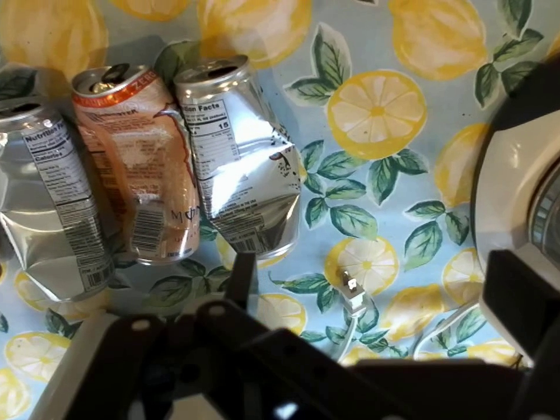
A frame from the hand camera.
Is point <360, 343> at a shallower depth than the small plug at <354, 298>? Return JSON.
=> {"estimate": false}
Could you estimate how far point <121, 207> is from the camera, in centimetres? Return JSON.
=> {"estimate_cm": 35.7}
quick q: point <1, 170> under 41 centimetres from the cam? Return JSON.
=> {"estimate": true}
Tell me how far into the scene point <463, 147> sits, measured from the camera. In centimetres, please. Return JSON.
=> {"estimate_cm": 36.9}
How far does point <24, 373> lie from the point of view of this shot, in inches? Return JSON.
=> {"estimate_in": 18.2}
